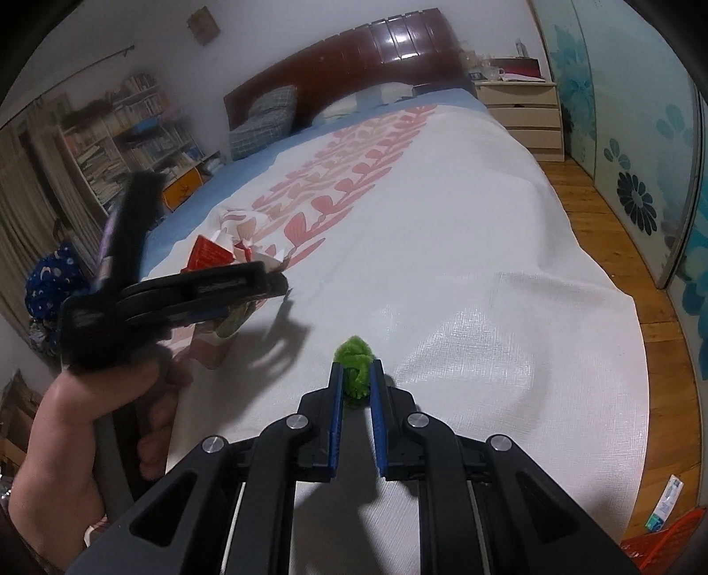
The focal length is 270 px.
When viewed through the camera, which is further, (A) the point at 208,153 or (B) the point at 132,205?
(A) the point at 208,153

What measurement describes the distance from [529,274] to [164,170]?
9.071ft

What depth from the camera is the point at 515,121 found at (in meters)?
1.093

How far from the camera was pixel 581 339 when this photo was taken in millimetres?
91

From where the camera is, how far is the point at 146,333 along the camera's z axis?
9.0 centimetres

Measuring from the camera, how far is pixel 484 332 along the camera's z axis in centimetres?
11.4

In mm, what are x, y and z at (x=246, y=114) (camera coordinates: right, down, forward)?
(-892, -1548, 1722)

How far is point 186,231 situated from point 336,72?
154.4 cm

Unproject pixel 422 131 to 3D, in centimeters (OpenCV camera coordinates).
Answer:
(14.8, -36.7, 48.9)

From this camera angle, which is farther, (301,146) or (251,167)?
(251,167)

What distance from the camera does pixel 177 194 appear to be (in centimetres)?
174.8

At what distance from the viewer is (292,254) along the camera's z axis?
0.944 ft

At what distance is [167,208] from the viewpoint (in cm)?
168.3

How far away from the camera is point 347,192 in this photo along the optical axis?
38.9cm

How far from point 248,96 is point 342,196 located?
215.5 centimetres

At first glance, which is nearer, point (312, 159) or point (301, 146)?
point (312, 159)

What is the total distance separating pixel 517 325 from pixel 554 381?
32 millimetres

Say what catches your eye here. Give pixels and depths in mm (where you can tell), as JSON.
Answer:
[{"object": "white bedspread", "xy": [465, 274], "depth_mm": 148}, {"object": "wrapper", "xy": [212, 252]}, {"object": "nightstand", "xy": [522, 110], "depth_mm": 1027}, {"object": "small green fuzzy scrap", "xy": [354, 362], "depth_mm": 120}, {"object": "dark wooden headboard", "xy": [354, 58]}, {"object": "red basket", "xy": [659, 544]}]
